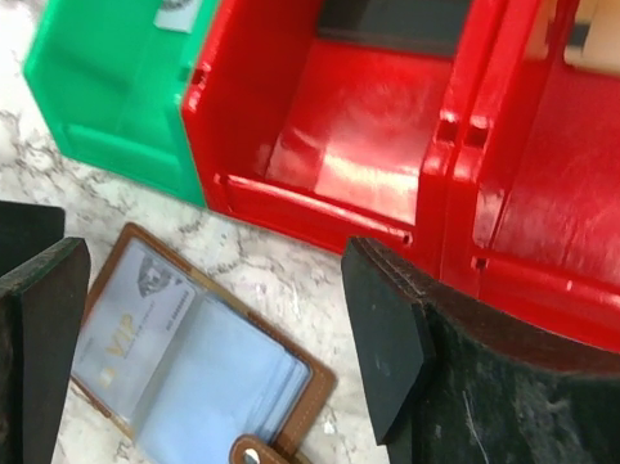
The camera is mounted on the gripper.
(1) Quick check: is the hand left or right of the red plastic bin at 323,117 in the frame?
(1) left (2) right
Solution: (1) left
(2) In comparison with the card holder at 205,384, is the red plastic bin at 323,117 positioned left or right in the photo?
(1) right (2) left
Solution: (1) right
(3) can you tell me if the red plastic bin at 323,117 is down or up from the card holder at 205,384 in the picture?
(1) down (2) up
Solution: (2) up
